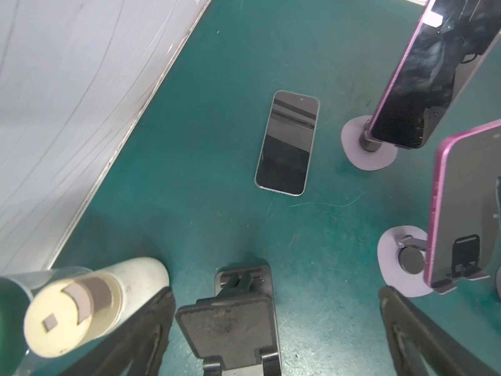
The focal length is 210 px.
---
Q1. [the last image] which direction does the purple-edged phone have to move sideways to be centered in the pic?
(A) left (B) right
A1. A

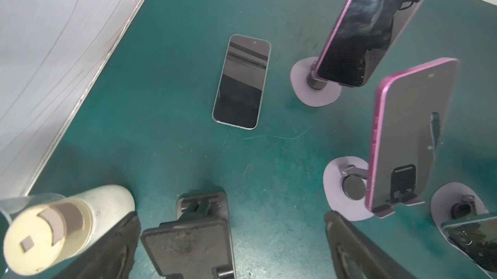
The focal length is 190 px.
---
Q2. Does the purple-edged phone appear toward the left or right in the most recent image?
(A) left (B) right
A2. B

